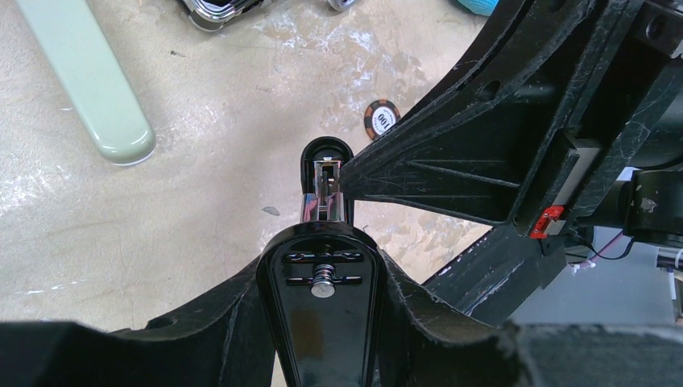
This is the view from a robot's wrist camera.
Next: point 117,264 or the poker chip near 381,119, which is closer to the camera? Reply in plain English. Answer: In the comparison between point 117,264 and the poker chip near 381,119, the closer to the camera is point 117,264.
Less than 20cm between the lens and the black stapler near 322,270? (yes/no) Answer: yes
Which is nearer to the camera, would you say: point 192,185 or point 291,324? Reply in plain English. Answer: Between point 291,324 and point 192,185, the nearer to the camera turns out to be point 291,324.
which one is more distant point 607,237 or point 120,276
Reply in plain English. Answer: Of point 607,237 and point 120,276, the one with the larger depth is point 607,237.
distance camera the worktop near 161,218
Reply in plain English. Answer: The worktop near 161,218 is at a depth of 22.7cm.
